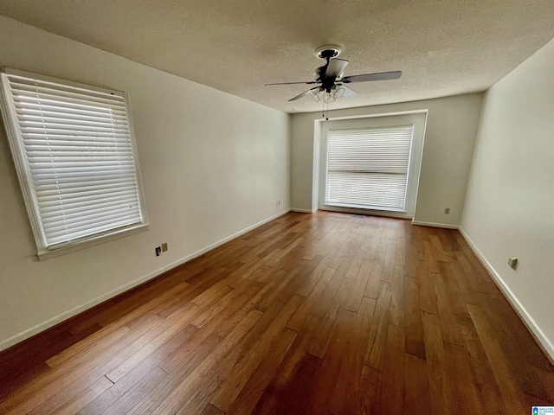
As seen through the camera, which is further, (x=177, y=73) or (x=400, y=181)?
(x=400, y=181)

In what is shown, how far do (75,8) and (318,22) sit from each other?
1.58 m

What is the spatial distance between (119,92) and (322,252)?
3.04 meters

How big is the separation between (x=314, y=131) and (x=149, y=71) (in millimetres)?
3582

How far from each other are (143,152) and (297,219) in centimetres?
340

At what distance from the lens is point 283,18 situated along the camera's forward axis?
1.53m

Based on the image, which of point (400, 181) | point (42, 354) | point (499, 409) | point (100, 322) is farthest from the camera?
point (400, 181)

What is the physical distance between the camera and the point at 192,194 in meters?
2.96

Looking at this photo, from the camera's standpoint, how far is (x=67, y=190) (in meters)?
1.85

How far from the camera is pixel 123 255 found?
7.52 feet

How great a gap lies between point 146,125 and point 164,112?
0.93ft

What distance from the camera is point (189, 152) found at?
284cm

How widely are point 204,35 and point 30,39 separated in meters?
1.23

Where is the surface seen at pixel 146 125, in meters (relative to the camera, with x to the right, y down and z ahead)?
(-1.40, -0.88, 2.36)

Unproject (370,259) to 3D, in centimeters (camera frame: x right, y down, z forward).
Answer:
(129, 72, 301)

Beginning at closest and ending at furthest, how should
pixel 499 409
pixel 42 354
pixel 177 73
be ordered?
1. pixel 499 409
2. pixel 42 354
3. pixel 177 73

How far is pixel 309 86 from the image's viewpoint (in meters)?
3.04

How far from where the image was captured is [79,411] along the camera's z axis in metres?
1.24

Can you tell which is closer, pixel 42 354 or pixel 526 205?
pixel 42 354

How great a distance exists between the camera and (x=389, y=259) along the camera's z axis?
3.01m

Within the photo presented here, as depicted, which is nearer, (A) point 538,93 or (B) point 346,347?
(B) point 346,347

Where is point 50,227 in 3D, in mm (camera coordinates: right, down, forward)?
(-1847, 166, 1790)

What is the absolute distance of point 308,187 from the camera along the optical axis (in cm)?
542
